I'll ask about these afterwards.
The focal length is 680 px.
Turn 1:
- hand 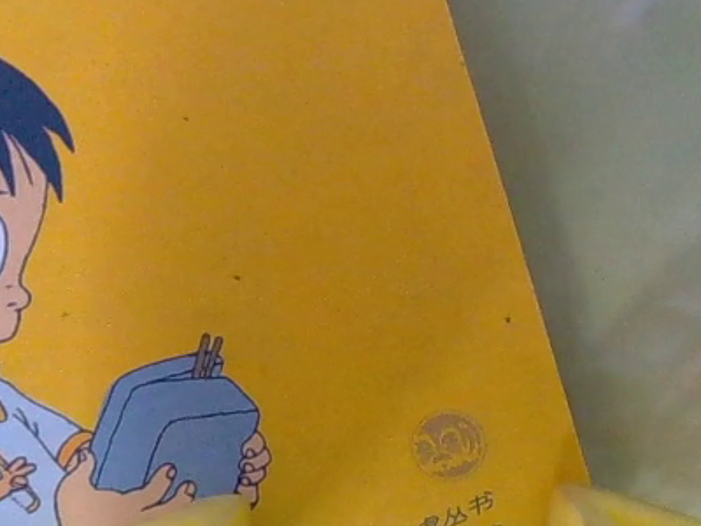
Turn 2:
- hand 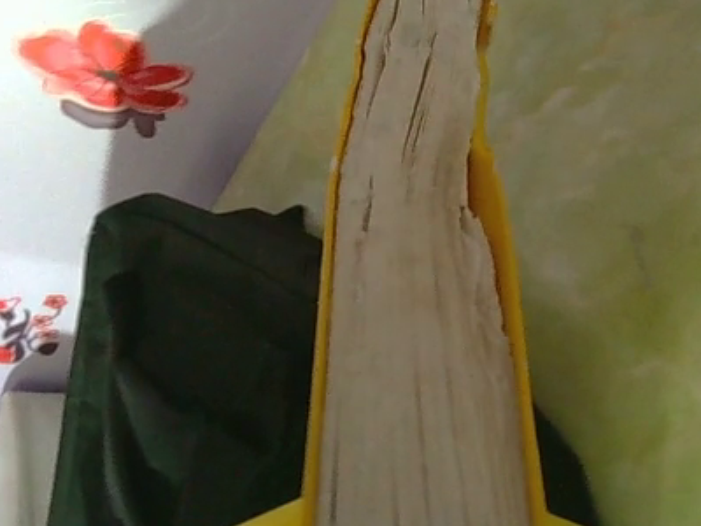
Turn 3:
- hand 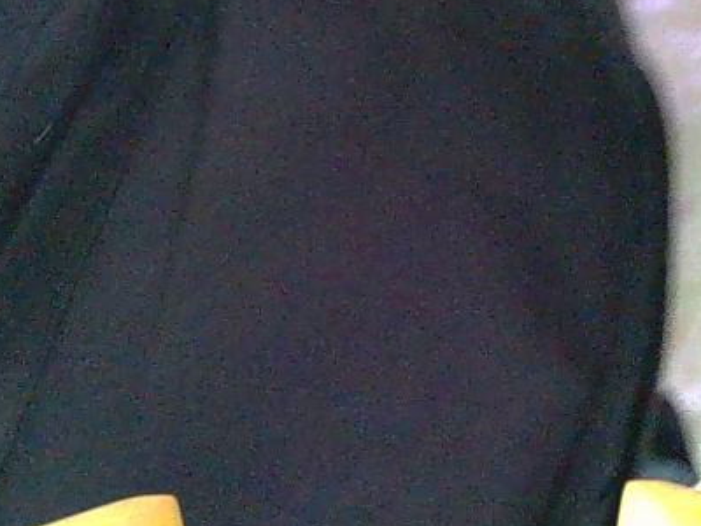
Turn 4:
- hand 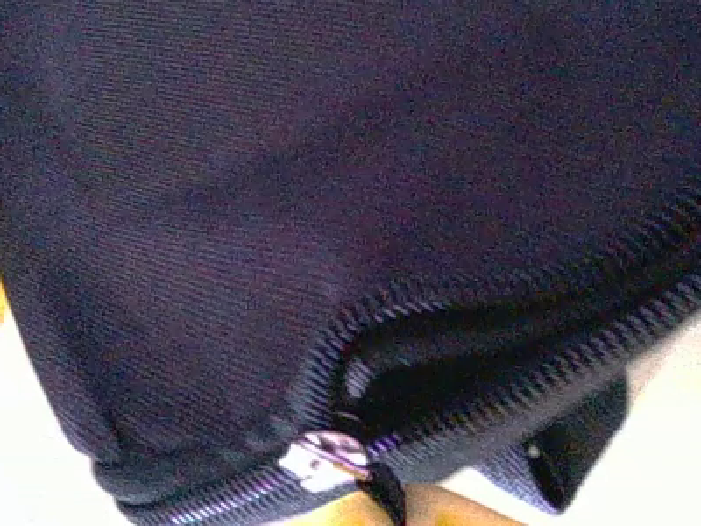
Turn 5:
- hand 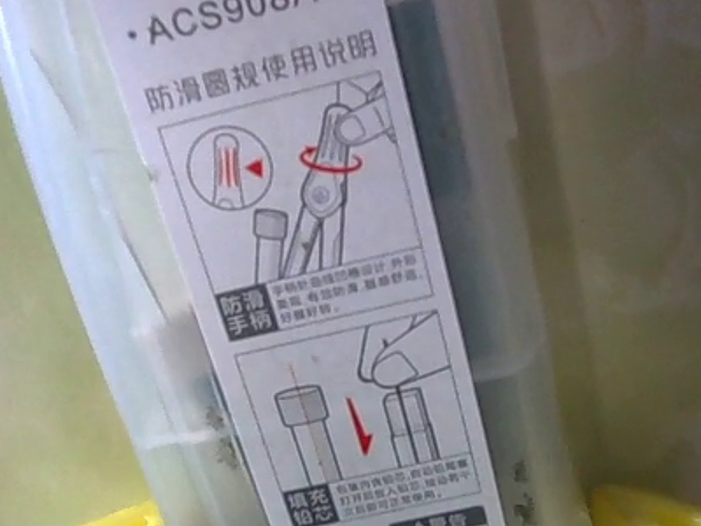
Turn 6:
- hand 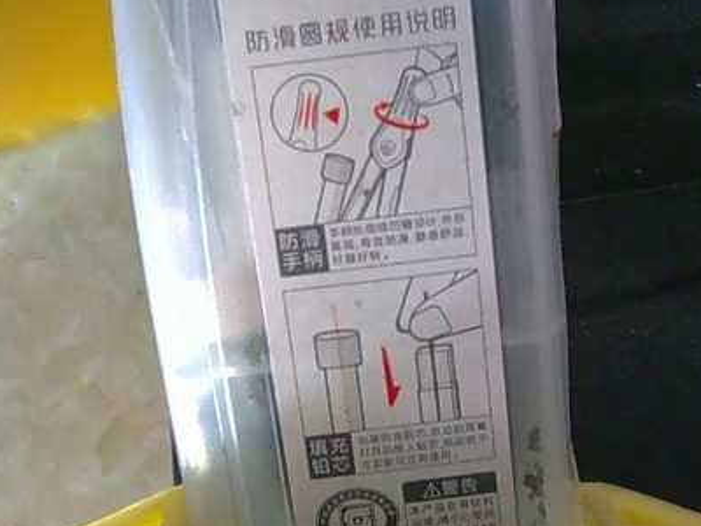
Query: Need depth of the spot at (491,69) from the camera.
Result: The camera is separated from the spot at (491,69) by 0.065 metres.
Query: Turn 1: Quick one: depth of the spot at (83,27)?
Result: The spot at (83,27) has a depth from the camera of 0.087 metres.
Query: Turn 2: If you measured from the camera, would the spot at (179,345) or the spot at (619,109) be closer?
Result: The nearer to the camera, of the spot at (179,345) and the spot at (619,109), is the spot at (619,109).
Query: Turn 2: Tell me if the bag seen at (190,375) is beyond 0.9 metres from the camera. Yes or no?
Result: No
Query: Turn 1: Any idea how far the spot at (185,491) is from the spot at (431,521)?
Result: distance from the spot at (185,491) to the spot at (431,521) is roughly 0.036 metres
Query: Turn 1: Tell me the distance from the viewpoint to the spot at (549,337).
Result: Along the camera's viewing axis, the spot at (549,337) is 0.099 metres out.
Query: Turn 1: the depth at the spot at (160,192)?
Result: Measured from the camera, the spot at (160,192) is 0.092 metres away.
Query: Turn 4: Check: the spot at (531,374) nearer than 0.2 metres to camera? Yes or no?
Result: Yes
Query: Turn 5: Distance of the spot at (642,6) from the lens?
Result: The z-distance from the camera to the spot at (642,6) is 0.072 metres.
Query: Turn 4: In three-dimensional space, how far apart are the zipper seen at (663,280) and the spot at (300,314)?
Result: Between the zipper seen at (663,280) and the spot at (300,314), the distance is 0.073 metres.
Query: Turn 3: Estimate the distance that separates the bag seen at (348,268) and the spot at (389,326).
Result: The bag seen at (348,268) and the spot at (389,326) are 0.022 metres apart.
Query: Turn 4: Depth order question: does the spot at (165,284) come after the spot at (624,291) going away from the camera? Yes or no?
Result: Yes
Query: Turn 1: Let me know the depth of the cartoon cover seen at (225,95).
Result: The distance from the camera to the cartoon cover seen at (225,95) is 0.091 metres.
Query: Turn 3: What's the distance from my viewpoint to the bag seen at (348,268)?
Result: The z-distance from the camera to the bag seen at (348,268) is 0.207 metres.
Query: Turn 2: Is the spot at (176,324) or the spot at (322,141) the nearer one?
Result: Looking at the spot at (176,324) and the spot at (322,141), what sits nearer the lens is the spot at (176,324).
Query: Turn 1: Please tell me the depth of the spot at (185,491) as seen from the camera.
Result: The spot at (185,491) sits 0.097 metres from the camera.
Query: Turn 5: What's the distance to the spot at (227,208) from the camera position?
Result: The spot at (227,208) is at a depth of 0.062 metres.
